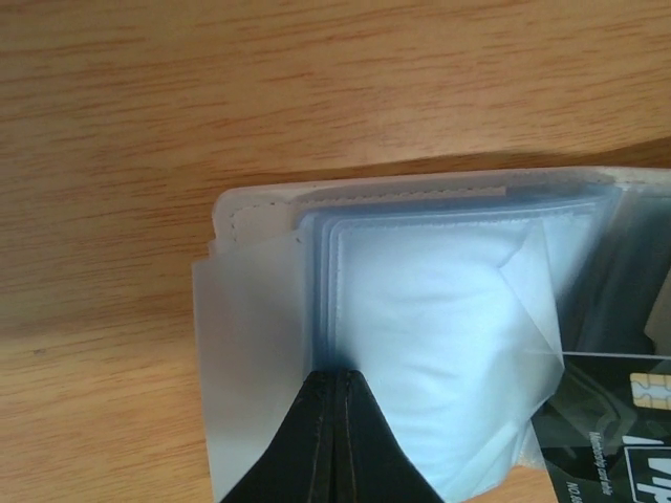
Question: depth of the spot at pixel column 475, row 333
Measure in mm. Tell me briefly.
Answer: About 97 millimetres from the camera.

Question: What is the Euclidean distance between the spot at pixel column 475, row 333 and the spot at pixel column 570, row 385? Measure in mm. Answer in a sentence.
Answer: I'd say 30 millimetres.

Question: Is the spot at pixel column 526, row 435 nearer the camera than the spot at pixel column 91, row 362, or is it the reverse? Reply in plain English.
Answer: The spot at pixel column 91, row 362, by the look of it.

Question: Tell me which of the spot at pixel column 35, row 385 and the spot at pixel column 346, row 62 sits nearer to the lens. Answer in a sentence.
Answer: The spot at pixel column 346, row 62 sits closer.

Question: Which is further into the scene, the spot at pixel column 570, row 385 or the spot at pixel column 331, row 123? Tell me briefly.
Answer: Farther: the spot at pixel column 570, row 385

Question: Measure the straight-line distance from the spot at pixel column 35, row 385 to the spot at pixel column 331, row 123. Measure in mm. Answer in a sentence.
Answer: I'd say 88 millimetres.

Question: From the spot at pixel column 526, row 435, how far is the spot at pixel column 91, row 362? Measure in mm. Answer in a sentence.
Answer: I'd say 119 millimetres.

